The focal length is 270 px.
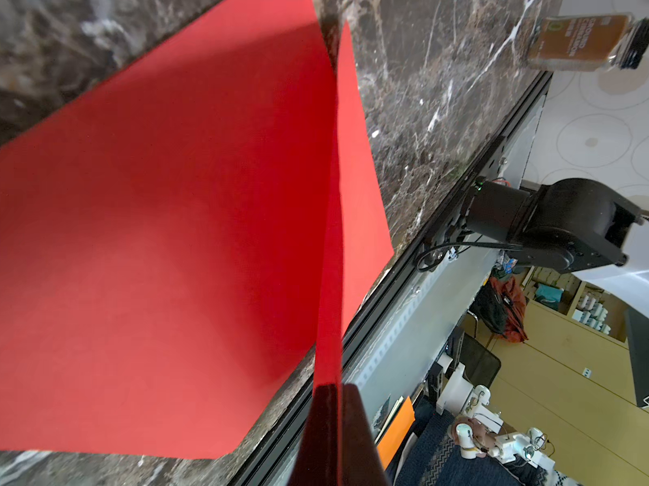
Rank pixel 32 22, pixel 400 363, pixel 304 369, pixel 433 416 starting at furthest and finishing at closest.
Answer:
1. pixel 433 416
2. pixel 400 363
3. pixel 304 369
4. pixel 32 22

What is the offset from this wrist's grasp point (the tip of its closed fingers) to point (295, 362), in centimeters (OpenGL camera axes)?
(-2.7, -3.6, -11.8)

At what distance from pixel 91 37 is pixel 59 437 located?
13.4cm

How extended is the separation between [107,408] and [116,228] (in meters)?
0.077

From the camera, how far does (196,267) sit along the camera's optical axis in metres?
0.124

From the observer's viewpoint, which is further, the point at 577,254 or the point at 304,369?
the point at 577,254

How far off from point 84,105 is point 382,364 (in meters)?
0.376

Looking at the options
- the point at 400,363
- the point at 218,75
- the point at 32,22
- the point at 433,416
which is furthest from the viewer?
the point at 433,416

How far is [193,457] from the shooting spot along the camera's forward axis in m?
0.171

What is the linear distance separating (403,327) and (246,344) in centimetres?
26.3

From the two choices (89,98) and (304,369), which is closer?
(89,98)

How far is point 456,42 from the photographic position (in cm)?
20.6

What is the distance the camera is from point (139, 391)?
12.8cm

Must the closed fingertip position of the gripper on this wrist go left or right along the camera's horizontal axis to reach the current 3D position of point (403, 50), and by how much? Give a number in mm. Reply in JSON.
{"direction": "right", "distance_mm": 45}

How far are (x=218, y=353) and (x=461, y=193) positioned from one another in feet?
1.003

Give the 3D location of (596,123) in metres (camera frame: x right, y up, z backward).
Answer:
(0.476, 0.197, -0.456)

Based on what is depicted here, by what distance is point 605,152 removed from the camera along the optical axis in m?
0.474

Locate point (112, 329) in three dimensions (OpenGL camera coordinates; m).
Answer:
(-0.082, -0.031, -0.109)

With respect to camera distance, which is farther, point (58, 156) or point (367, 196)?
point (367, 196)

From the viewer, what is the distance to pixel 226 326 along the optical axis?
0.150 metres

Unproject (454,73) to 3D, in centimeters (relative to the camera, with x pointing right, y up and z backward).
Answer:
(10.7, 13.1, -22.0)

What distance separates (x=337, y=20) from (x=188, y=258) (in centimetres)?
12.2

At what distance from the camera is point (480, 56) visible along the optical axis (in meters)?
0.241

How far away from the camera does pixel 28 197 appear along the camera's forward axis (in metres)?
0.080

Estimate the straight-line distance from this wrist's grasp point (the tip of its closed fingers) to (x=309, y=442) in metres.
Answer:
0.028

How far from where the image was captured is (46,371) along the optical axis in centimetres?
9.9

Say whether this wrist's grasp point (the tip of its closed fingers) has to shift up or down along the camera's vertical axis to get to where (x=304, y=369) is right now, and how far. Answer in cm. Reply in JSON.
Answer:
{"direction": "down", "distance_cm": 4.9}
